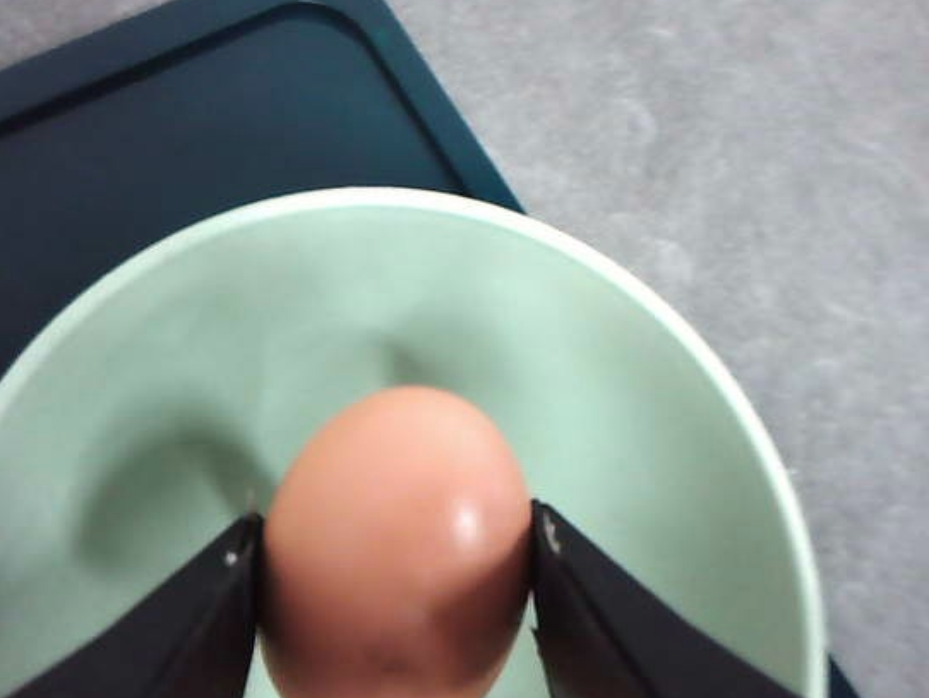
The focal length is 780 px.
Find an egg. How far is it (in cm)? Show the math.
Location: (398, 532)
Edge pixels: (264, 563), (528, 576)
Apparent size = sqrt((528 - 264)^2 + (576 - 563)^2) = 264 px
Physical size ≈ 3.8 cm
Distance from the camera = focal length * physical size / apparent size = 780 * 3.8 / 264 = 11.2 cm
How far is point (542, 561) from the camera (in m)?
0.111
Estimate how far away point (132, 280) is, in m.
0.120
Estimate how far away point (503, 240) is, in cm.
13.9
